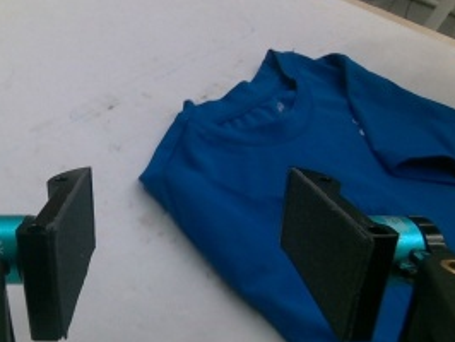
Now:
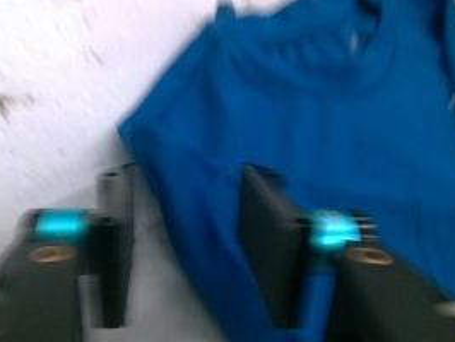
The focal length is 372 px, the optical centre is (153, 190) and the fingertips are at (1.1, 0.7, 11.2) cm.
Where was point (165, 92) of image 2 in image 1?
[160, 160]
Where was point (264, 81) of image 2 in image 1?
[221, 142]
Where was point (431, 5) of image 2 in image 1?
[335, 71]
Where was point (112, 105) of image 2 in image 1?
[129, 172]
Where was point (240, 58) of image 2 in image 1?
[203, 132]
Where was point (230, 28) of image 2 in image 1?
[192, 113]
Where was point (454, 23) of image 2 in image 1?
[352, 78]
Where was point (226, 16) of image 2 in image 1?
[188, 106]
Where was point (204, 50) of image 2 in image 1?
[180, 131]
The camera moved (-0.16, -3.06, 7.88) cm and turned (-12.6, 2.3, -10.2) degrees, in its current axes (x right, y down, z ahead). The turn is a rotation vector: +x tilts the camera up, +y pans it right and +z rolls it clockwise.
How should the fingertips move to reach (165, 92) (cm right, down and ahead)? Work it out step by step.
Same point in image 1: (160, 160)
Lens distortion: small, but the point shifts too little to triangulate reliably
Estimated depth ≈ 13.6 cm
Right of the camera = (x − centre x) × depth / focal length = (165 − 153) × 13.6 / 372 = 0.4 cm
Down from the camera = (y − centre y) × depth / focal length = (92 − 190) × 13.6 / 372 = -3.6 cm
Offset = (right, down, depth) − fingertips = (0.4, -3.6, 13.6) − (1.1, 0.7, 11.2) = (-0.7, -4.3, 2.4) cm
Would closing now pinch that exact spot? no
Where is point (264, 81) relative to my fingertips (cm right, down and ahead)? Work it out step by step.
Same point in image 1: (221, 142)
Lens distortion: small
Without the rotation = (221, 142) rotated by (12.6, -2.3, 10.2) degrees = (224, 68)
Shift in x = 224 − 264 = -40 px
Pixels from centre = 224 − 153 = 71 px
Depth = (focal length × move right − pixels from centre × move ahead) / shift = (372 × (-0.16) − 71 × 7.88) / (-40) = (-59.52 − 559.48) / (-40) = -619 / (-40) = 15.5 cm
Right of the camera = (x − centre x) × depth / focal length = (264 − 153) × 15.5 / 372 = 4.6 cm
Down from the camera = (y − centre y) × depth / focal length = (81 − 190) × 15.5 / 372 = -4.5 cm
Offset = (right, down, depth) − fingertips = (4.6, -4.5, 15.5) − (1.1, 0.7, 11.2) = (3.5, -5.2, 4.3) cm
Would closing now pinch that exact spot? no
